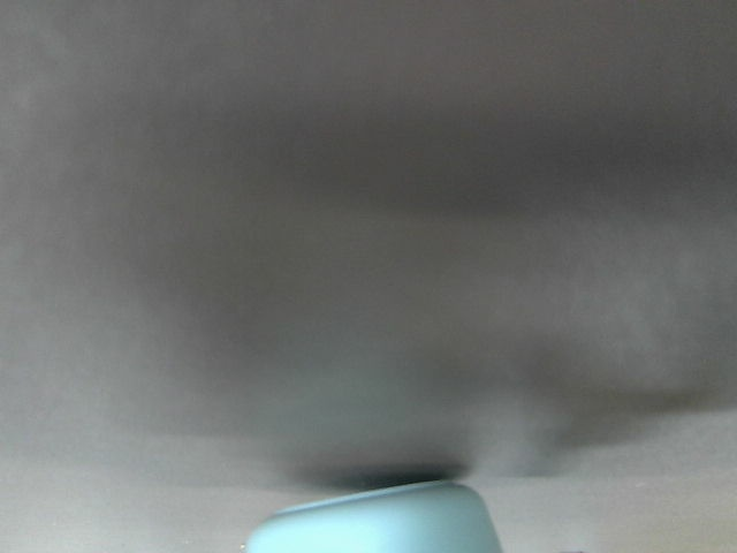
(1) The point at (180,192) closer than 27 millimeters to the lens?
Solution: no
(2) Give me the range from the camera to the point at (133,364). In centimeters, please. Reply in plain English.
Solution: The distance between the lens and the point at (133,364) is 6.2 centimeters.
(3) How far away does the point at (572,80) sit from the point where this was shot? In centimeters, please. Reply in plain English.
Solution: In this image, the depth of the point at (572,80) is roughly 3.3 centimeters.
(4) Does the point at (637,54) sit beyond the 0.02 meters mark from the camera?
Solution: yes
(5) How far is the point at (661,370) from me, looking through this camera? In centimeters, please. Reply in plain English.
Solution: From where the picture was taken, the point at (661,370) is about 6.8 centimeters away.
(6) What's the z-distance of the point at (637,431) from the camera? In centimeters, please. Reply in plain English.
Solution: Relative to the camera, the point at (637,431) sits at a depth of 9.4 centimeters.
